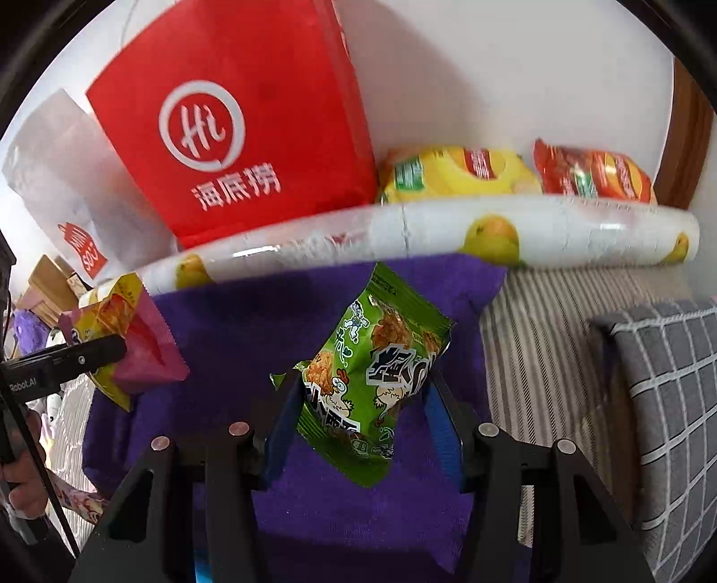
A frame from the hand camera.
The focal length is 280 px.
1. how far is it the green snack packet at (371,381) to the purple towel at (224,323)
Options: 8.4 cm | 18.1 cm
18.1 cm
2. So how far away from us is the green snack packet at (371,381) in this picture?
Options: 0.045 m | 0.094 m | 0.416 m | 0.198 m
0.094 m
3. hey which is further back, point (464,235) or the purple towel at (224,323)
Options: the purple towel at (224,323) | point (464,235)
the purple towel at (224,323)
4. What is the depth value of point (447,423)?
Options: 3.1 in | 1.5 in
3.1 in
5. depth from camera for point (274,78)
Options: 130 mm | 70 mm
130 mm
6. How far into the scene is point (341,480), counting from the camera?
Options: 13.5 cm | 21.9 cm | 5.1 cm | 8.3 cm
13.5 cm
